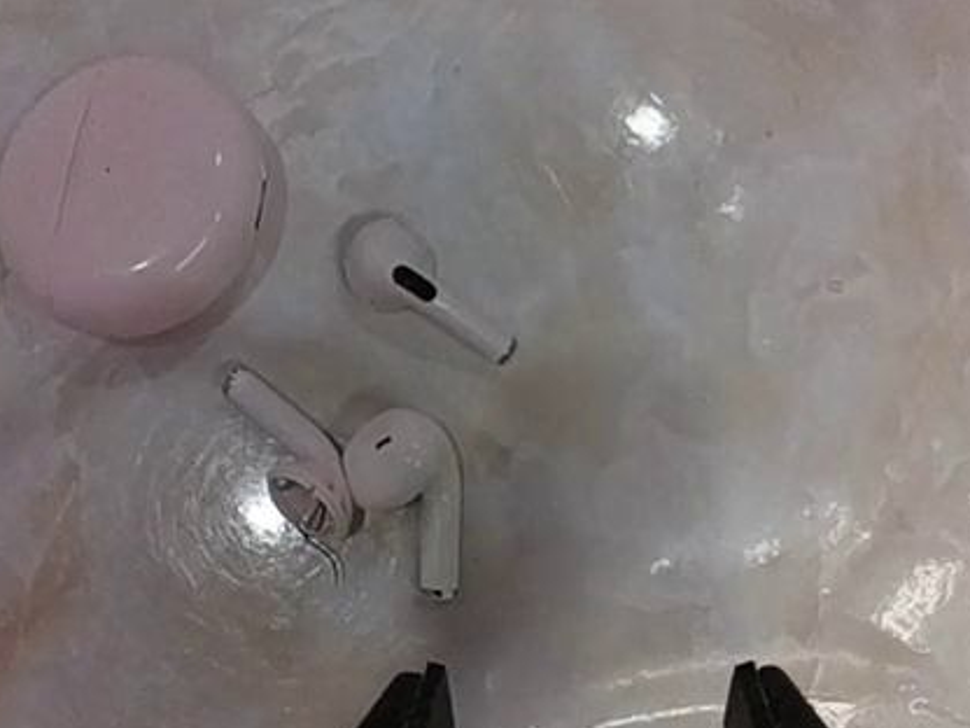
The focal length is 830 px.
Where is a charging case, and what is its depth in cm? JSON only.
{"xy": [134, 185], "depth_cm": 12.0}
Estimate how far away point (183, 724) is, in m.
0.117
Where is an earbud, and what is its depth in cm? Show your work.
Pixel: (385, 260)
Endpoints: (350, 229), (470, 349)
Span in pixels = sqrt((470 - 350)^2 + (349 - 229)^2) = 170 px
Physical span ≈ 3.1 cm
Depth = focal length * physical span / span in pixels = 830 * 3.1 / 170 = 15.1 cm
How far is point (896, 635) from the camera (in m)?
0.144
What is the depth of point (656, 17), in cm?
16.5
